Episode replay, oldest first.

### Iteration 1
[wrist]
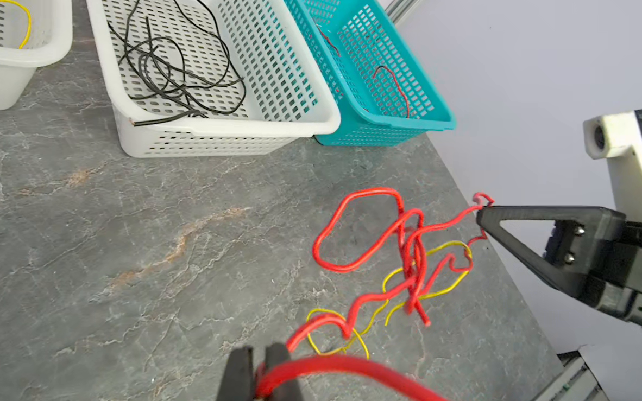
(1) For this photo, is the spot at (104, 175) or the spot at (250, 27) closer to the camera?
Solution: Looking at the spot at (104, 175) and the spot at (250, 27), what sits nearer the lens is the spot at (104, 175).
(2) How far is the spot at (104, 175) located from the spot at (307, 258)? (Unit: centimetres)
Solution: The spot at (104, 175) and the spot at (307, 258) are 24.4cm apart.
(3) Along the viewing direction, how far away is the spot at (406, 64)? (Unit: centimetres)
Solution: The spot at (406, 64) is at a depth of 69.1cm.

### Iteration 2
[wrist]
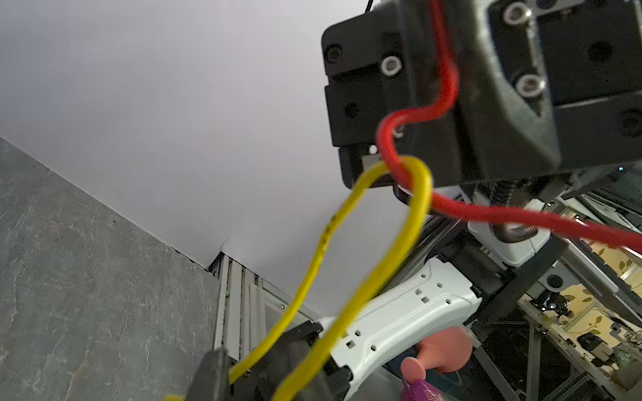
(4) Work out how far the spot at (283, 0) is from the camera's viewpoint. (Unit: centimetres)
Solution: From the lens, the spot at (283, 0) is about 53.6cm away.
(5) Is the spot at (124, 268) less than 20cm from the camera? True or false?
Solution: false
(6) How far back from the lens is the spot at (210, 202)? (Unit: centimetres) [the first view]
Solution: The depth at the spot at (210, 202) is 39.2cm.
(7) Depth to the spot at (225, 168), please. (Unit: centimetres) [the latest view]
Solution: Seen from the camera, the spot at (225, 168) lies at a depth of 61.6cm.
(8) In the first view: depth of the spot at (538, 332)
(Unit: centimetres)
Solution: The picture puts the spot at (538, 332) at a depth of 70.4cm.
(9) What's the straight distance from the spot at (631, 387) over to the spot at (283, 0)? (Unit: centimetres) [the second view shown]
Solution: Straight-line distance, the spot at (631, 387) to the spot at (283, 0): 249.2cm.
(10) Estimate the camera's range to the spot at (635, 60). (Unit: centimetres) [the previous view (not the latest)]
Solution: Along the camera's viewing axis, the spot at (635, 60) is 66.3cm out.
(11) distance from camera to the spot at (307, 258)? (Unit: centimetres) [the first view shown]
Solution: The z-distance from the camera to the spot at (307, 258) is 44.9cm.
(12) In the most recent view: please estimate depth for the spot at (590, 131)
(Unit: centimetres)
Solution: In camera coordinates, the spot at (590, 131) has a depth of 12.8cm.
